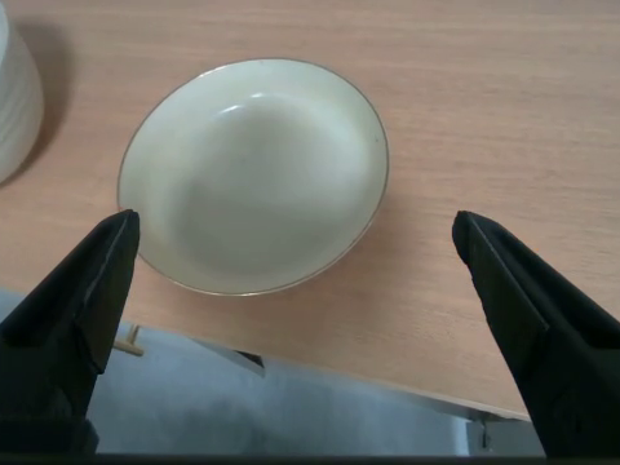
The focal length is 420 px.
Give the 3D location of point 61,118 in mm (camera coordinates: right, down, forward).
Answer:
(-180, -83, 289)

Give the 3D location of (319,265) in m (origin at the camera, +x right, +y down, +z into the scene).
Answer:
(0.004, 0.015, 0.196)

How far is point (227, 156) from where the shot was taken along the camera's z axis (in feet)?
0.823

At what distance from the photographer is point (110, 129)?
0.917 ft

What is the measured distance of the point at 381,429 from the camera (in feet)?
2.966

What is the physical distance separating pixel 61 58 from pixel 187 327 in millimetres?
246

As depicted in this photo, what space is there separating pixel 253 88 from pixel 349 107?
0.203 feet

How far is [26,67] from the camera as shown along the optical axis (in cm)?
23.5

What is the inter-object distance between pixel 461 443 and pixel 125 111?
2.932 feet

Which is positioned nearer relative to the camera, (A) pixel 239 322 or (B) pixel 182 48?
(A) pixel 239 322

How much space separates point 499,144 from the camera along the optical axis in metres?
0.238

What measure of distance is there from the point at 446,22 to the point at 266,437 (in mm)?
877

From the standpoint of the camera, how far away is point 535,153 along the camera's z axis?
0.765ft

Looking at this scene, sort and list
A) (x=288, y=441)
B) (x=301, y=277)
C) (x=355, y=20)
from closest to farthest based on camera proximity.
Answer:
(x=301, y=277) → (x=355, y=20) → (x=288, y=441)

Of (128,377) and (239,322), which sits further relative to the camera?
(128,377)

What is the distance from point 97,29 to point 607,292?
37.4cm

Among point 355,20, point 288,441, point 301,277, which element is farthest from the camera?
point 288,441

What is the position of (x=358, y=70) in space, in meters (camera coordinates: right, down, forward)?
(0.030, -0.102, 0.269)

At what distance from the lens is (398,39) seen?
275 mm

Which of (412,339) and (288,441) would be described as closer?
(412,339)

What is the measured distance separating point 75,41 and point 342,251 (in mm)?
283

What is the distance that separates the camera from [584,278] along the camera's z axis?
20.6 cm

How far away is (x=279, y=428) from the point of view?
91.7 cm
